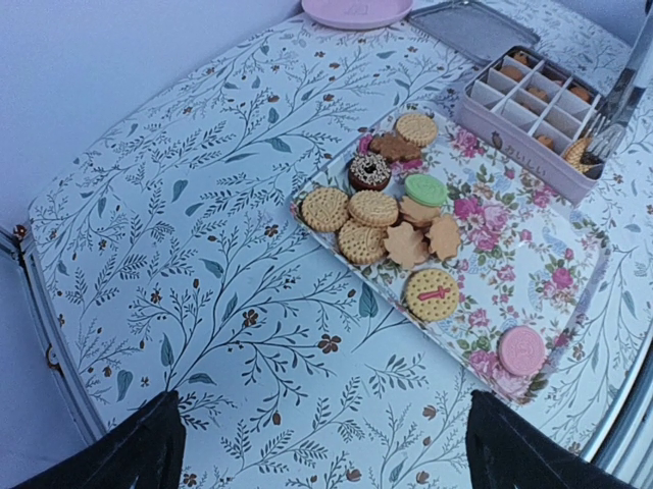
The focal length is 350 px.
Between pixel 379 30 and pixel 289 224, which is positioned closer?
pixel 289 224

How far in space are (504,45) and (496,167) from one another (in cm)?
29.0

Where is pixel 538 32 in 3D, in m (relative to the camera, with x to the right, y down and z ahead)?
(0.403, -0.390, 0.487)

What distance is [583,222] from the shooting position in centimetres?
30.3

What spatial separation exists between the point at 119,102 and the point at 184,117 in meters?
0.124

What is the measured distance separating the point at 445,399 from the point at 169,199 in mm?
356

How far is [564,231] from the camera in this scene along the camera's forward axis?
0.308m

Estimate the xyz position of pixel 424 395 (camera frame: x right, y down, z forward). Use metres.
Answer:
(0.084, 0.130, 0.262)

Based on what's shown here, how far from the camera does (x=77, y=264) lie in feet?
1.156

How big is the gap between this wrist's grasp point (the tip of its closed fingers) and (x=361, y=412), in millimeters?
193

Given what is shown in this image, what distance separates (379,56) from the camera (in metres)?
0.461

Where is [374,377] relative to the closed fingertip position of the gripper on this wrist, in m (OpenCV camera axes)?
(0.043, 0.063, 0.179)

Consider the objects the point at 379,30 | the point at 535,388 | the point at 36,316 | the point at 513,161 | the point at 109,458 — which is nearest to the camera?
the point at 109,458

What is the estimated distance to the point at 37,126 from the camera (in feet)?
1.177

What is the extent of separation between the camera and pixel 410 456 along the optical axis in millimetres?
239

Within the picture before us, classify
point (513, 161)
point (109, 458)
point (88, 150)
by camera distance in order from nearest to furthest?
point (109, 458)
point (513, 161)
point (88, 150)

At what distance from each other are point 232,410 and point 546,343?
28.7 cm

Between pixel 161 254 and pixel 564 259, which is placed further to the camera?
pixel 161 254

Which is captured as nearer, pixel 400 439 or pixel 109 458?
pixel 109 458

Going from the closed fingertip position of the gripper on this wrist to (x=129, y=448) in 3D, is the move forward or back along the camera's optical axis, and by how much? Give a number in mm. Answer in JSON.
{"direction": "back", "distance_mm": 32}

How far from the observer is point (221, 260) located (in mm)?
336

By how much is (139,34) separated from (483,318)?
1.834 feet

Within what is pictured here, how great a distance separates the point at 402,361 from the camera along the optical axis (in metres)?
0.277

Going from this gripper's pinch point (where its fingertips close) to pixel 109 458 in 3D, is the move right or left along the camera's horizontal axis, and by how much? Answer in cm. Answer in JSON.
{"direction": "left", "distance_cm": 4.7}

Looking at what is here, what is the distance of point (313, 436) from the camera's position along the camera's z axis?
0.837 feet

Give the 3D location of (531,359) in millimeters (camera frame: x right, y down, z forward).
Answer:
(180, 104, 253)

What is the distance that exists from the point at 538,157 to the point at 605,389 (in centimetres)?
24.5
